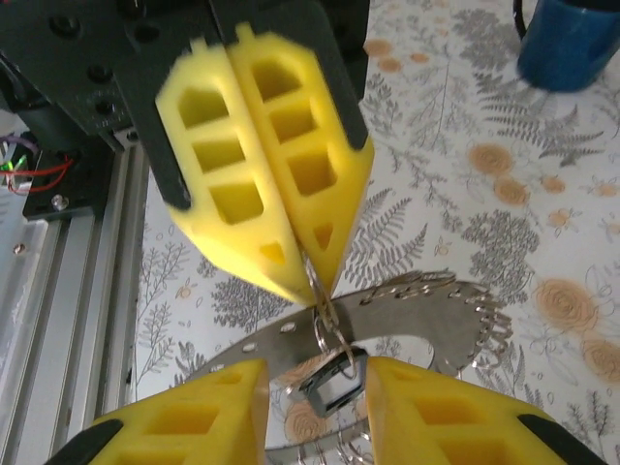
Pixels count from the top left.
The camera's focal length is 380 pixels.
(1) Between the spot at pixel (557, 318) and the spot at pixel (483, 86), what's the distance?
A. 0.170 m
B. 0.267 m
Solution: B
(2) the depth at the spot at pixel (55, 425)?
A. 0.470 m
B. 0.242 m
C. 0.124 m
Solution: B
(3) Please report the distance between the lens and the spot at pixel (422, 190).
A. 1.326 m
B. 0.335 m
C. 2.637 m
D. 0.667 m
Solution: B
